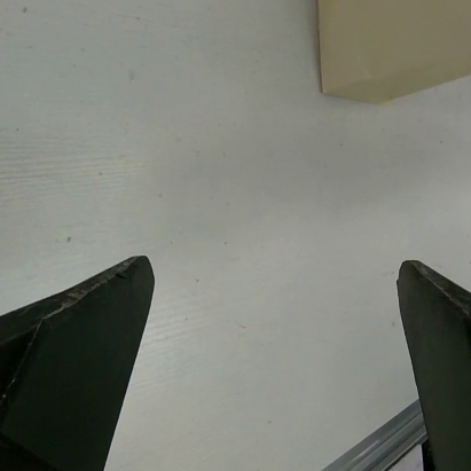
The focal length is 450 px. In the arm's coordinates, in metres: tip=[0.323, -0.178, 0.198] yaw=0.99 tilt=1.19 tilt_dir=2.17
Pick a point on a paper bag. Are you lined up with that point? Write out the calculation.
Paper bag: at (418, 14)
Spot straight below the gripper: (80, 275)
Offset right in the image ≈ 0.203 m
Offset up in the image ≈ 0.210 m
Image right, in the arm's axes = (cos(yaw), sin(yaw)) = (cos(0.99), sin(0.99)) = (0.549, 0.836)
Image up, in the arm's axes = (-sin(yaw), cos(yaw)) = (-0.836, 0.549)
Move = offset right · image right + offset up · image up = 0.203 · (0.549, 0.836) + 0.210 · (-0.836, 0.549) = (-0.064, 0.285) m
Goal = tip + move = (0.323, -0.178) + (-0.064, 0.285) = (0.259, 0.107) m
Length of the move = √((-0.064)² + 0.285²) = 0.292 m
Lined up (within 0.02 m)? 0.292 ≥ 0.02, so no
